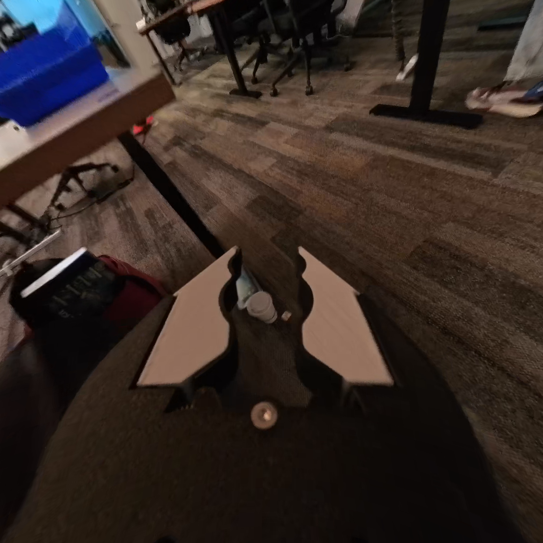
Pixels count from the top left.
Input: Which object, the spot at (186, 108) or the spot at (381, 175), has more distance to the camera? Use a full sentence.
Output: Between the spot at (186, 108) and the spot at (381, 175), the more distant from the lens is the spot at (186, 108).
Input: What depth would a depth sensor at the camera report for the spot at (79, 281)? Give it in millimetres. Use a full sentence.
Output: The distance from the camera to the spot at (79, 281) comes out to 724 millimeters.
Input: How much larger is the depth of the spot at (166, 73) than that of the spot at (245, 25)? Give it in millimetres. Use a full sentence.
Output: The offset in depth of the spot at (166, 73) relative to the spot at (245, 25) is 1668 millimeters.
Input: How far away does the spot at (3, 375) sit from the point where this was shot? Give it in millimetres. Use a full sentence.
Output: In camera coordinates, the spot at (3, 375) has a depth of 292 millimeters.
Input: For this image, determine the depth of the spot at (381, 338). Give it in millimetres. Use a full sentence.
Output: From where the picture was taken, the spot at (381, 338) is about 76 millimeters away.
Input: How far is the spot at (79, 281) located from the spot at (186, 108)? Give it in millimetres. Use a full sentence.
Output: The Euclidean distance from the spot at (79, 281) to the spot at (186, 108) measures 2872 millimeters.
